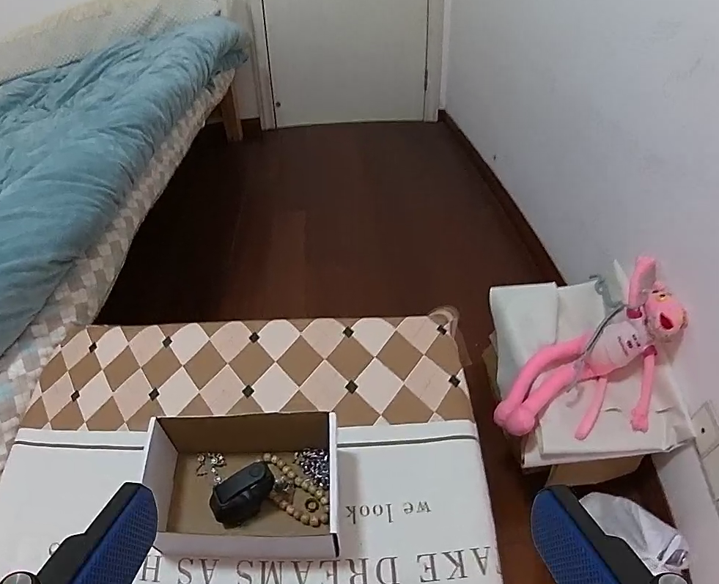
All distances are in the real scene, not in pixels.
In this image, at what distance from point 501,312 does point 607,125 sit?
528mm

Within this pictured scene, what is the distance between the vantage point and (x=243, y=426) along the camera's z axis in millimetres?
407

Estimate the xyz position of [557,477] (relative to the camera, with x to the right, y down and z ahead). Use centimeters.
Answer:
(37.6, 33.4, 73.7)

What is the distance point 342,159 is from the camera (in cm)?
195.8

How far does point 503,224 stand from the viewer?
5.203 feet

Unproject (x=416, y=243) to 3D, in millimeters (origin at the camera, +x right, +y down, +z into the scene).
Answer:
(188, -161, 1482)

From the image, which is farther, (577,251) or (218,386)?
(577,251)

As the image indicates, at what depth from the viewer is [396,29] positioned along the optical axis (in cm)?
197.6

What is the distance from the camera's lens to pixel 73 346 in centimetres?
55.7

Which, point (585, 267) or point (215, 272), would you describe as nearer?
point (585, 267)

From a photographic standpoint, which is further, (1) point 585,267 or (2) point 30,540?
(1) point 585,267

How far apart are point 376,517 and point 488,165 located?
164.7cm

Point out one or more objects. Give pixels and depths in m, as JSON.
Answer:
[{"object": "black case", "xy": [240, 495], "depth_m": 0.362}]

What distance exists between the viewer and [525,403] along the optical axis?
73.2 cm

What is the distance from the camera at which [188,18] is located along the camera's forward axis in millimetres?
1637

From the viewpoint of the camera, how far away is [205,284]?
133.5 cm

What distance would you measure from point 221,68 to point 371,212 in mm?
830

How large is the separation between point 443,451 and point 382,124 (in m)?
2.133
